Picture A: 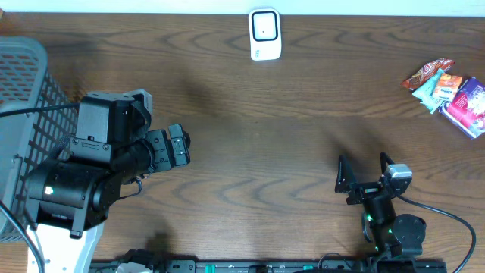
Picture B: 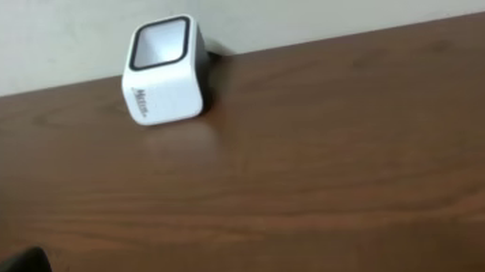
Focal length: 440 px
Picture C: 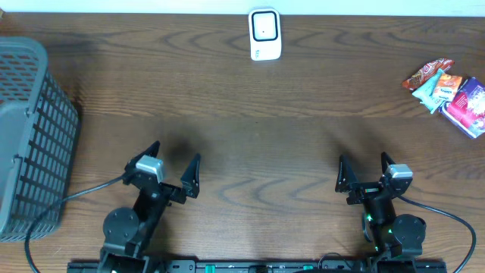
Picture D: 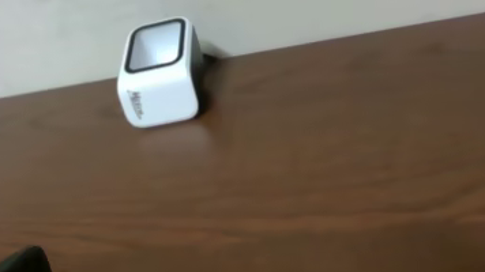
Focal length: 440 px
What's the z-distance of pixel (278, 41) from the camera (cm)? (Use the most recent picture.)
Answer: I'd estimate 58.7 centimetres.
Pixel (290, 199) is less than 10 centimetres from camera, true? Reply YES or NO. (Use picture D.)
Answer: NO
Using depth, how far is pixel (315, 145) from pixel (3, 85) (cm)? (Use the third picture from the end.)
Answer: About 55.3 centimetres.
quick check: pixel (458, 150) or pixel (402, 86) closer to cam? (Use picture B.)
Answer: It's pixel (458, 150).
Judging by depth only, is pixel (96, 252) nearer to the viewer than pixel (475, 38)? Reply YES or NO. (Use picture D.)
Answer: YES
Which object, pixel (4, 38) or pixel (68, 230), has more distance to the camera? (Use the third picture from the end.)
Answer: It's pixel (4, 38).
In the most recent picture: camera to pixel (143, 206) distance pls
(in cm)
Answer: I'd say 40.0 centimetres.
